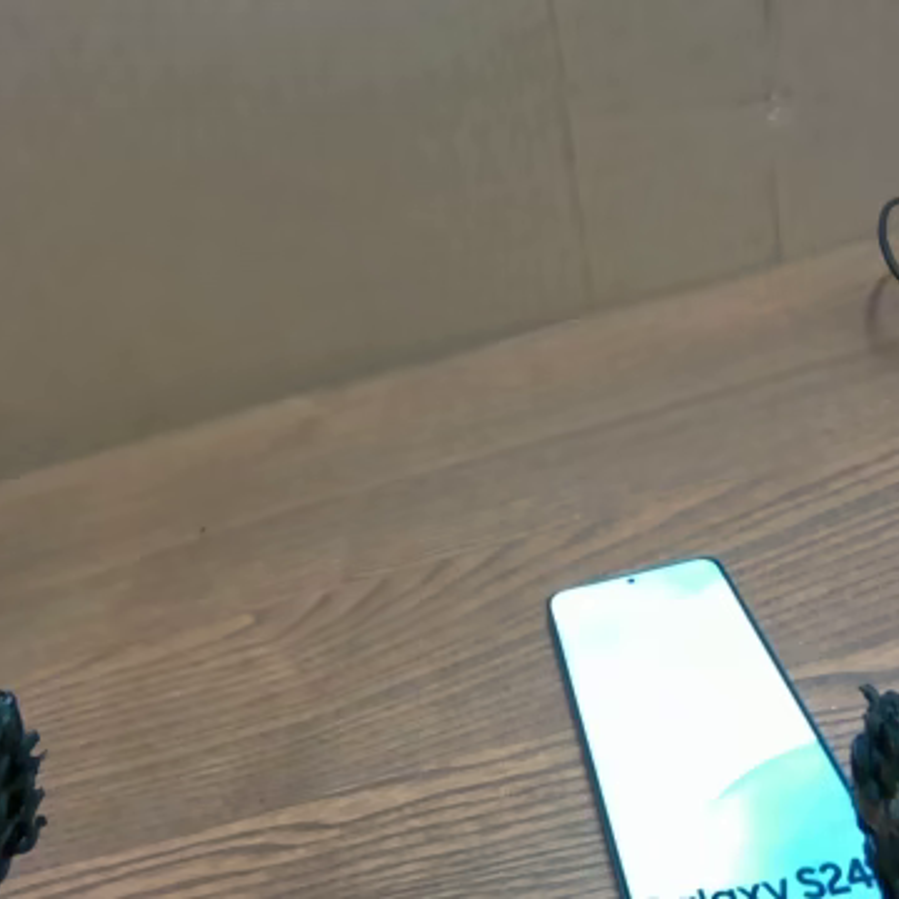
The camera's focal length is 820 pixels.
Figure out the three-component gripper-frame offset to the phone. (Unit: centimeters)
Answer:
right by 9.5cm, down by 13.5cm, forward by 11.7cm
